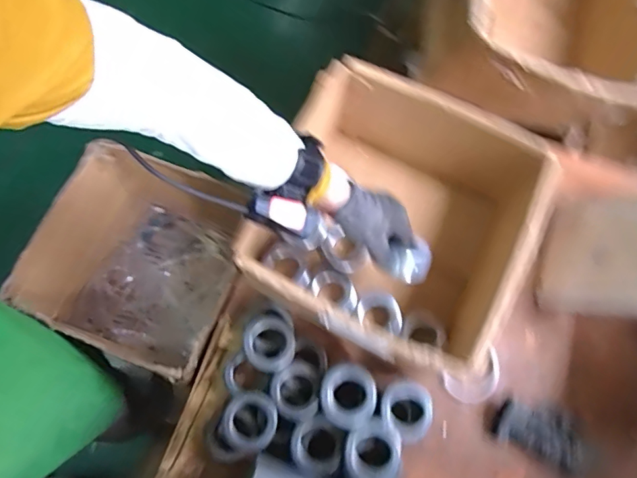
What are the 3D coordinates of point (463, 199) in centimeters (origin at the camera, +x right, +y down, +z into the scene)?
(22.7, -6.1, 76.0)

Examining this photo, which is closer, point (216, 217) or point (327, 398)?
point (327, 398)

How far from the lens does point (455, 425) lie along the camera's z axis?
27.20 inches

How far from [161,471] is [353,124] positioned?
22.41 inches

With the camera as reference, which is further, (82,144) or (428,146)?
(82,144)

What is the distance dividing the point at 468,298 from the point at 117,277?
670 millimetres

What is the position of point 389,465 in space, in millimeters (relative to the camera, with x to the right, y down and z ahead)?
(83, 266, 574)

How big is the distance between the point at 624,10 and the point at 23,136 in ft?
3.28

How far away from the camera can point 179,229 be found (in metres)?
1.05

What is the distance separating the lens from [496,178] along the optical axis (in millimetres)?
689

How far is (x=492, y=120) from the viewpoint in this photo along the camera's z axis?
2.070 ft

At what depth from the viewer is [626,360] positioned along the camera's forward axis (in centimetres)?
71.6

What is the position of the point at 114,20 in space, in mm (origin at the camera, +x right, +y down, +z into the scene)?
(-142, -152, 340)

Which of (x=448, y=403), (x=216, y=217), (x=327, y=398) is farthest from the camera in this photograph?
(x=216, y=217)

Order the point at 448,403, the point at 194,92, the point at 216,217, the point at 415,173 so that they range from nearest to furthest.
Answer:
the point at 194,92, the point at 448,403, the point at 415,173, the point at 216,217

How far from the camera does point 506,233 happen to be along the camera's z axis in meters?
0.71

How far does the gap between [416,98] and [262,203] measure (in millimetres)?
303

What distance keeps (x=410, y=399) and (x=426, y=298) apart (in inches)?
8.30

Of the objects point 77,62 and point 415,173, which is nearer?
point 77,62

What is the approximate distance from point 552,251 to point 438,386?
0.28 metres

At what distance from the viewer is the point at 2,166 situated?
0.78m

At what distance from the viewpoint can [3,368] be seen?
1.642 feet

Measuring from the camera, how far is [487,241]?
28.95 inches
